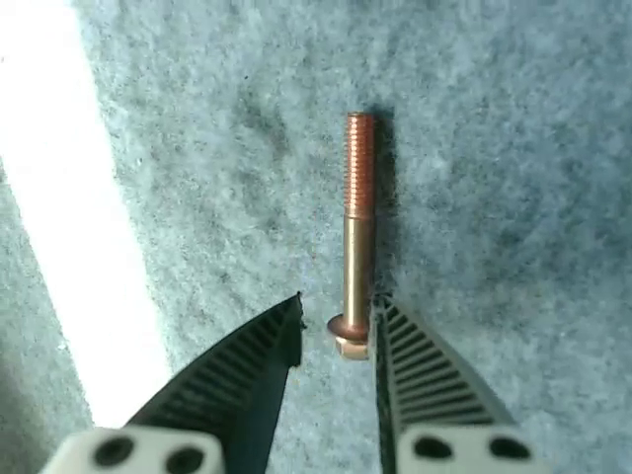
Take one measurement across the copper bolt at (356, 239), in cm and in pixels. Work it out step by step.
Real span: about 7.4 cm
Edge pixels: (346, 355), (367, 113)
Span in pixels = sqrt((367 - 346)^2 + (355 - 113)^2) = 243 px
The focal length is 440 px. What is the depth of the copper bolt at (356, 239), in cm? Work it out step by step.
Depth = focal length * real span / span in pixels = 440 * 7.4 / 243 = 13.4 cm
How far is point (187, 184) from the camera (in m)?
0.170
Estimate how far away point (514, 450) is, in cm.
7.5
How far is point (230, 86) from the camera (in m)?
0.147
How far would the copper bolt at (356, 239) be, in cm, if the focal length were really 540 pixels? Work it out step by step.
Depth = focal length * real span / span in pixels = 540 * 7.4 / 243 = 16.4 cm
